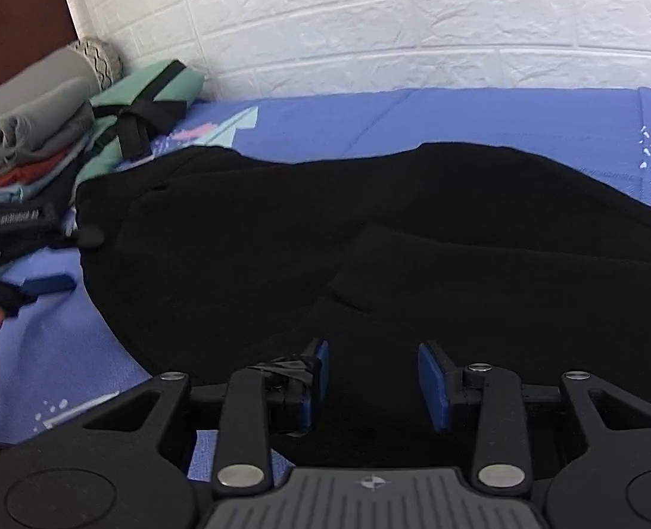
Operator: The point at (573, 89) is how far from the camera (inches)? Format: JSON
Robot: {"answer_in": 15.0}
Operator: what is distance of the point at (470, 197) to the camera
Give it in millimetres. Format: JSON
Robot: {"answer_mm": 243}
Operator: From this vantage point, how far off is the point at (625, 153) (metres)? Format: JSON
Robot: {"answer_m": 0.271}
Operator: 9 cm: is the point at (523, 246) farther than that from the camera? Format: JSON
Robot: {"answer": true}
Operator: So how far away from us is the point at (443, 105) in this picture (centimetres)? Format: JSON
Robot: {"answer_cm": 42.2}
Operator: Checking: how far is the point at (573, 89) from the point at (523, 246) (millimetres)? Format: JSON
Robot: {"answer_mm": 287}
